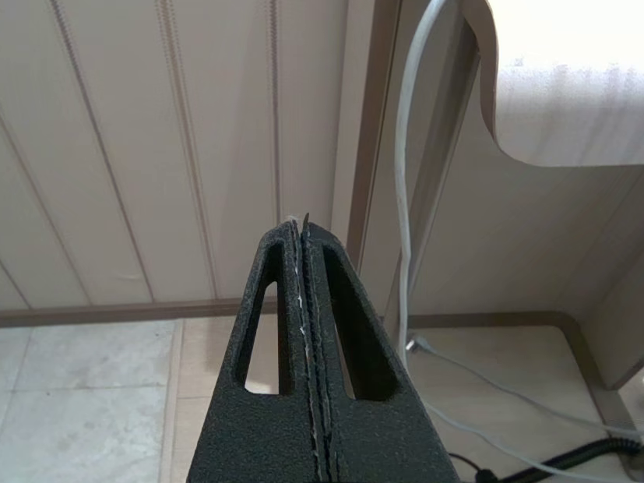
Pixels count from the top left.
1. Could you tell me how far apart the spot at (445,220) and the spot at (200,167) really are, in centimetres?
Best guess: 41.1 cm.
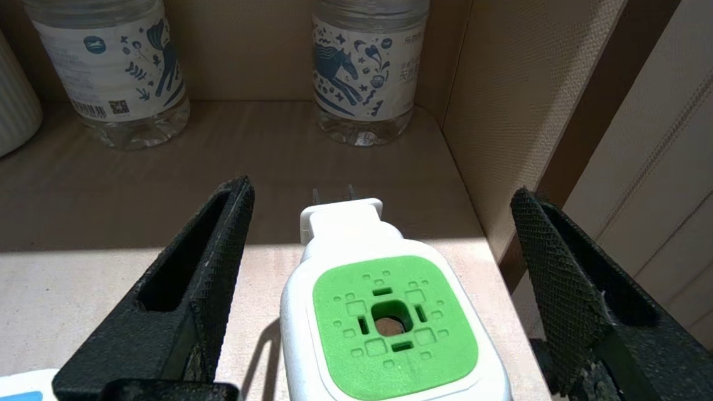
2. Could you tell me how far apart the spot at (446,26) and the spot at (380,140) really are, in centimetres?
Best guess: 10.1 cm.
